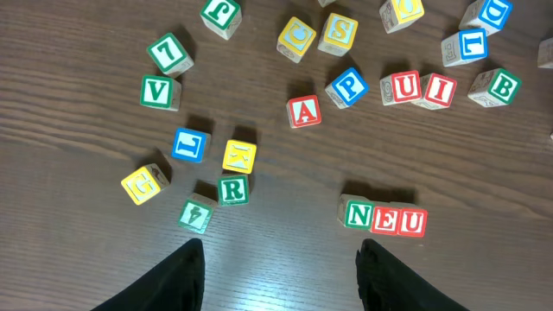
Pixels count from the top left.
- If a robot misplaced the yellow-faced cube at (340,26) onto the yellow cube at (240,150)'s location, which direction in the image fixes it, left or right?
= right
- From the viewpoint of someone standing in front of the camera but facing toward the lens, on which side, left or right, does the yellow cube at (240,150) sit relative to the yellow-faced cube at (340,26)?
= right
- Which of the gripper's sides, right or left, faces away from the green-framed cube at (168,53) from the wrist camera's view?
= right
